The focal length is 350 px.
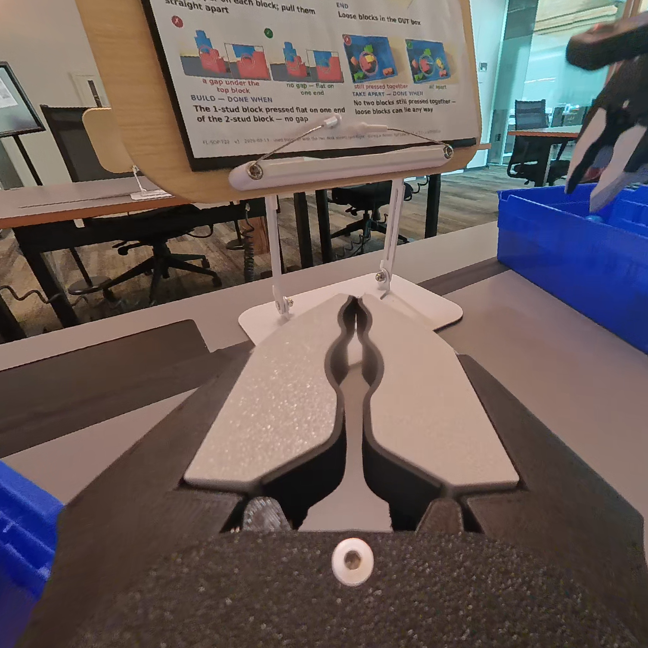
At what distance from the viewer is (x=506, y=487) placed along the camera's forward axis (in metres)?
0.060

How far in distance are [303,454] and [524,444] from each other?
0.148 ft

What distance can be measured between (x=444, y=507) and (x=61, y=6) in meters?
7.257

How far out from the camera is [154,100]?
246mm

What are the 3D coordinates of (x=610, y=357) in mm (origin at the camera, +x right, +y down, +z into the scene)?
(266, 31, 296)

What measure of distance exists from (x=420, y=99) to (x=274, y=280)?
0.738 ft

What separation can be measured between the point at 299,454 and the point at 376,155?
0.293 meters

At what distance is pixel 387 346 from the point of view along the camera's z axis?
9.7 cm

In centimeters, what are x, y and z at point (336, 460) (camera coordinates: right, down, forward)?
(0.3, 2.9, 7.4)

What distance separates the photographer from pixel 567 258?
36.6 cm

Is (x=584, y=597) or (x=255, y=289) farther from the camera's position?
(x=255, y=289)

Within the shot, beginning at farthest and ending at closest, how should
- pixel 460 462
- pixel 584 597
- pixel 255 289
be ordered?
pixel 255 289, pixel 460 462, pixel 584 597

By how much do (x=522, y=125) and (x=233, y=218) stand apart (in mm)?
3119

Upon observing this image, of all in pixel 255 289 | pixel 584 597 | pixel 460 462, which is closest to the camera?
pixel 584 597

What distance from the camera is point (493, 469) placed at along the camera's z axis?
0.063 m

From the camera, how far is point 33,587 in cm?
15.9

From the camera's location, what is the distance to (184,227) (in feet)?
5.111

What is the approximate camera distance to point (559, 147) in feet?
10.266

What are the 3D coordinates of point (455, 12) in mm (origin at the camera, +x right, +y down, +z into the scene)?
(128, -303, 325)

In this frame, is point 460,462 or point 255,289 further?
point 255,289

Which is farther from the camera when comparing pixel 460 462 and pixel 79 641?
pixel 460 462

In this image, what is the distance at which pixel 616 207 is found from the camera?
49.3cm

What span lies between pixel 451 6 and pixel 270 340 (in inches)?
16.00
